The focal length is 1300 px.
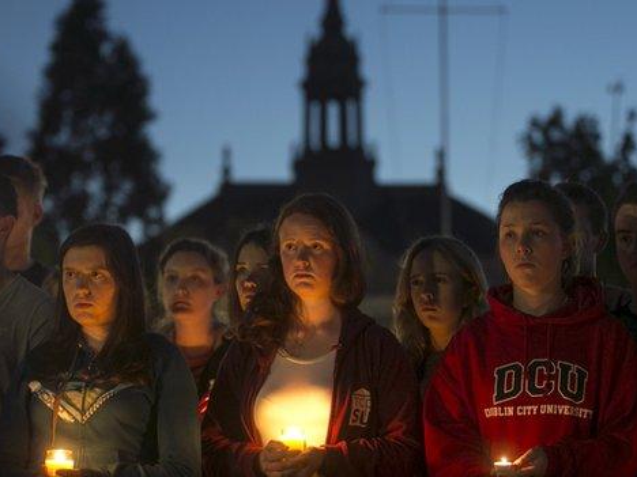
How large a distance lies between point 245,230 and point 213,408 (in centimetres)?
184

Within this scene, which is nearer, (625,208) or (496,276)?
(625,208)

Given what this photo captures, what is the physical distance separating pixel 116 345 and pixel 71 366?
0.70 feet

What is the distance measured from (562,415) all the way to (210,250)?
9.78ft

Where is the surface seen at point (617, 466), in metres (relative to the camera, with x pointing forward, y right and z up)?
(5.16, 1.19, -0.91)

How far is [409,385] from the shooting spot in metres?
5.61

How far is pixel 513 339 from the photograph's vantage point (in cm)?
545

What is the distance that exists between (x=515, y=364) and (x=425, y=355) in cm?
115

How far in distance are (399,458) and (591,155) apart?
21.0 m

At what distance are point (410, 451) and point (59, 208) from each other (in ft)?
181

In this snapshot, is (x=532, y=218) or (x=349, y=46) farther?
(x=349, y=46)

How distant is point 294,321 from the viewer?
6.00 meters

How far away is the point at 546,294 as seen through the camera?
5553 millimetres

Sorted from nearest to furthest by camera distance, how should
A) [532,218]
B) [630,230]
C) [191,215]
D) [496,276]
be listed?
[532,218]
[630,230]
[496,276]
[191,215]

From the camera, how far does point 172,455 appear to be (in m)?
5.38

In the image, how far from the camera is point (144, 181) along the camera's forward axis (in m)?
60.8

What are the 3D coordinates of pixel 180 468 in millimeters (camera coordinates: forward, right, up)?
(5366, -569, -947)

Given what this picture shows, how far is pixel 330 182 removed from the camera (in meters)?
61.7

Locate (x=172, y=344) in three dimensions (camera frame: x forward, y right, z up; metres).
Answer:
(5.73, -0.64, -0.47)

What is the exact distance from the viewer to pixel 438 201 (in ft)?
243

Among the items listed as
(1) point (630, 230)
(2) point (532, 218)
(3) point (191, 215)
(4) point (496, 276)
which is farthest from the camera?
(3) point (191, 215)

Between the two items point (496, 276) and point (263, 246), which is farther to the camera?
point (496, 276)

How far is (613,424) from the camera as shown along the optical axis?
17.1 ft
